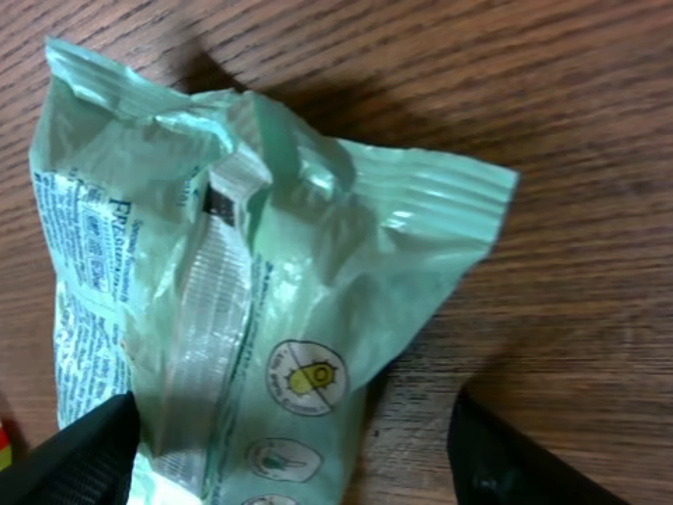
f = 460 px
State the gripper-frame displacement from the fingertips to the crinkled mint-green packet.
left by 0.4 centimetres, then up by 4.4 centimetres, then back by 1.0 centimetres
